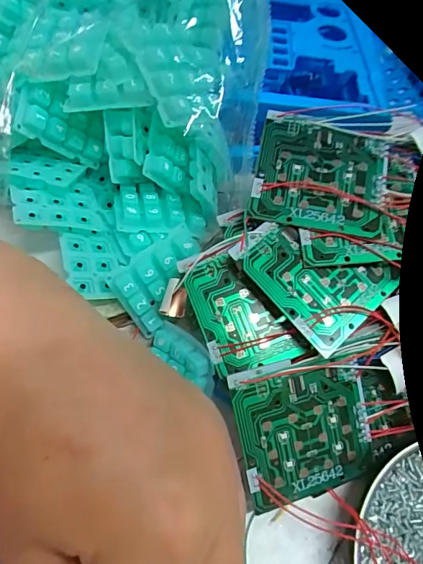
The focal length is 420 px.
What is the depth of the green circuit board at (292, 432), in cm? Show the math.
Endpoints: (241, 450), (368, 425)
True span ≈ 6.7 cm
Span in pixels = √((368 − 241)² + (450 − 425)²) = 129 px
Distance from the camera = focal length × true span / span in pixels = 420 × 6.7 / 129 = 21.8 cm
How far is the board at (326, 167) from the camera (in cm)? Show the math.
Endpoints: (255, 166), (384, 190)
True span ≈ 7.5 cm
Span in pixels = √((384 − 255)² + (190 − 166)²) = 131 px
Distance from the camera = focal length × true span / span in pixels = 420 × 7.5 / 131 = 24.0 cm
